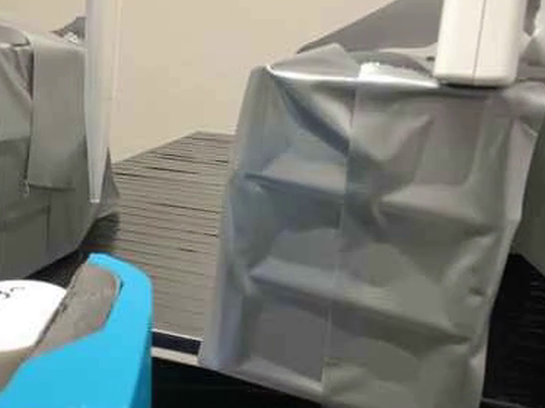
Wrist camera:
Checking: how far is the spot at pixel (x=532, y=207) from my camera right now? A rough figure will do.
Approximately 26 centimeters.
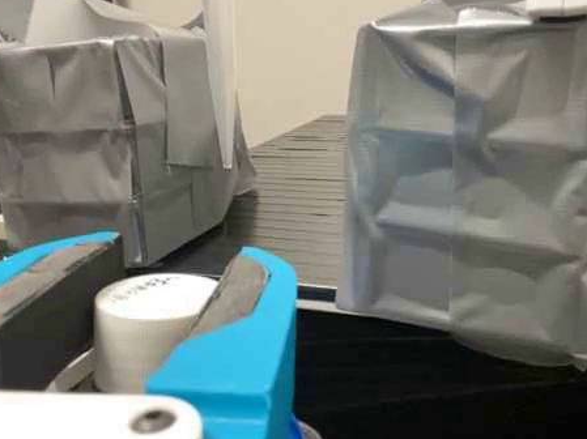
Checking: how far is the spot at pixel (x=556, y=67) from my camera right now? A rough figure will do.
Approximately 17 centimeters.
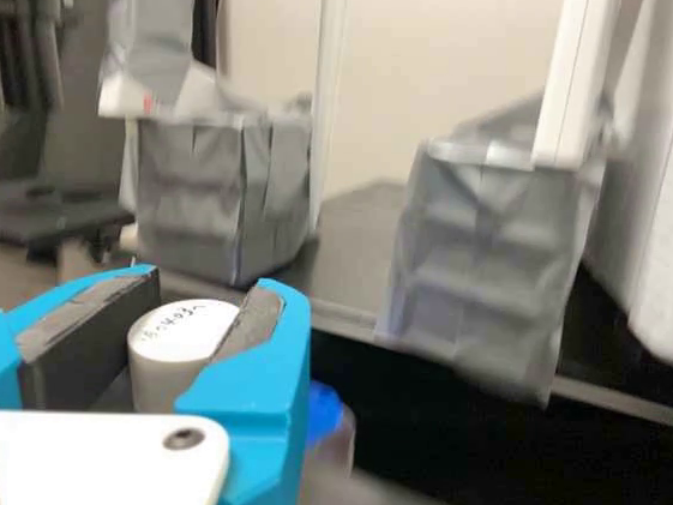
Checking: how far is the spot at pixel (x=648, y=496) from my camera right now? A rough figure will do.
Approximately 42 centimeters.
